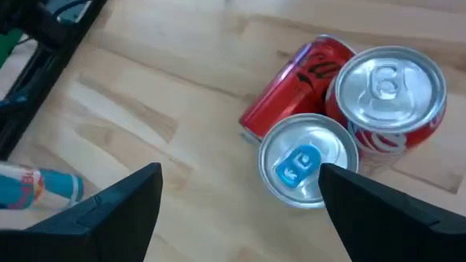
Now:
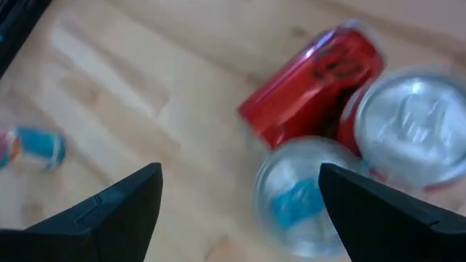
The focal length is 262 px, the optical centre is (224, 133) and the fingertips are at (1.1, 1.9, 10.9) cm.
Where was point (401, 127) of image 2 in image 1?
[373, 94]
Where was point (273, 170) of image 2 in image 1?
[271, 150]
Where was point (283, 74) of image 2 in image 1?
[273, 84]
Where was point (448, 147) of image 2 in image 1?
[414, 103]
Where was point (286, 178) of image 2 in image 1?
[283, 151]
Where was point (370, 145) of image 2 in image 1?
[350, 113]
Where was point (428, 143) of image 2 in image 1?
[397, 103]
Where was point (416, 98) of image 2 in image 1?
[380, 69]
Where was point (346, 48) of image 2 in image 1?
[322, 53]
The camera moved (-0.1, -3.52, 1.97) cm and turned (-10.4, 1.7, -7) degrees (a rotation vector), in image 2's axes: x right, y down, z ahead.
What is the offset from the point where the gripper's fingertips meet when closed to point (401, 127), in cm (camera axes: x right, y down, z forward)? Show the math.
Match in image 1: (373, 94)
Lens distortion: small
Without the rotation = (373, 94) rotated by (10.4, -1.7, 7) degrees = (375, 64)
Parallax in y = 64 − 127 = -63 px
Pixels from centre = 64 − 133 = -69 px
Depth = (focal length × move down − pixels from centre × move ahead) / parallax = (262 × (-3.52) − (-69) × 1.97) / (-63) = (-922.24 − (-135.93)) / (-63) = -786.31 / (-63) = 12.5 cm
Right of the camera ≈ 8.6 cm
Down from the camera ≈ -0.3 cm
From the fingertips = (right, down, depth) − fingertips = (8.6, -0.3, 12.5) − (1.1, 1.9, 10.9) = (7.5, -2.2, 1.6) cm
Between the fingers? no
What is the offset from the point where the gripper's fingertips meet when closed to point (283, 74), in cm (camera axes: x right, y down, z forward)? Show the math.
Match in image 1: (273, 84)
Lens distortion: small
Without the rotation = (273, 84) rotated by (10.4, -1.7, 7) degrees = (276, 39)
Parallax in y = 39 − 74 = -35 px
Pixels from centre = 39 − 133 = -94 px
Depth = (focal length × move down − pixels from centre × move ahead) / parallax = (262 × (-3.52) − (-94) × 1.97) / (-35) = (-922.24 − (-185.18)) / (-35) = -737.06 / (-35) = 21.1 cm
Right of the camera ≈ 4.9 cm
Down from the camera ≈ -4.8 cm
From the fingertips = (right, down, depth) − fingertips = (4.9, -4.8, 21.1) − (1.1, 1.9, 10.9) = (3.8, -6.7, 10.2) cm
Between the fingers? no
